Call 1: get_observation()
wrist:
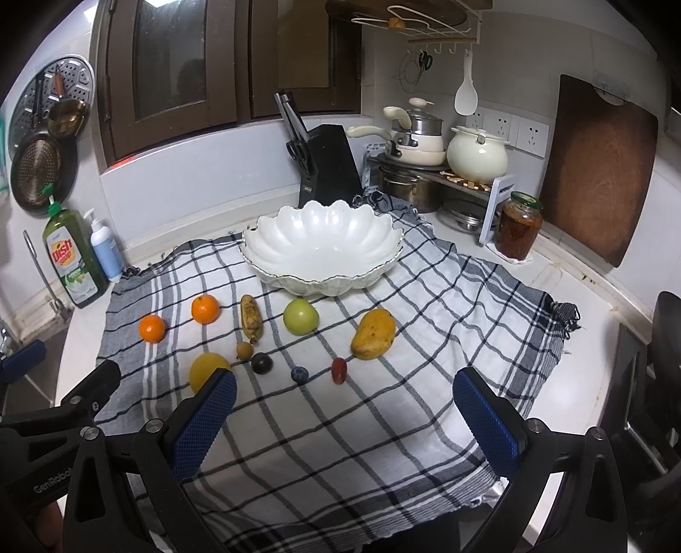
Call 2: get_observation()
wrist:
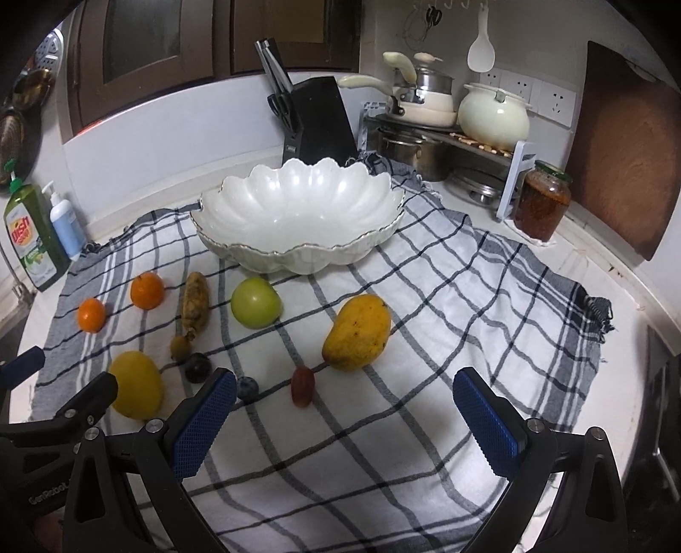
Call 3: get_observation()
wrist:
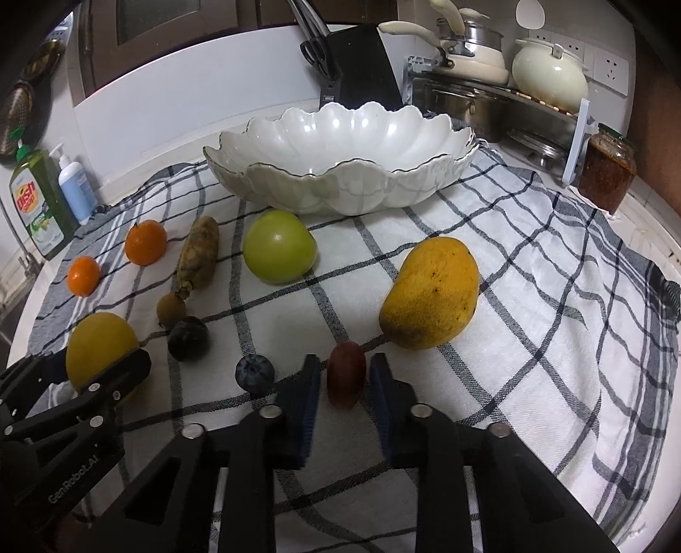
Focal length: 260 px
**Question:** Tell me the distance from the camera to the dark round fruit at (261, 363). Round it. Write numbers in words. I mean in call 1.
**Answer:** Thirty centimetres

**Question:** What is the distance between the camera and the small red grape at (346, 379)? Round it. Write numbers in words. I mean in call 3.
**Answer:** Twelve centimetres

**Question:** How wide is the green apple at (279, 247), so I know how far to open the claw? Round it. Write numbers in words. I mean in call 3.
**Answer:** Four centimetres

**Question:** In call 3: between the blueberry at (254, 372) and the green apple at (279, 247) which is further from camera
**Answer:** The green apple

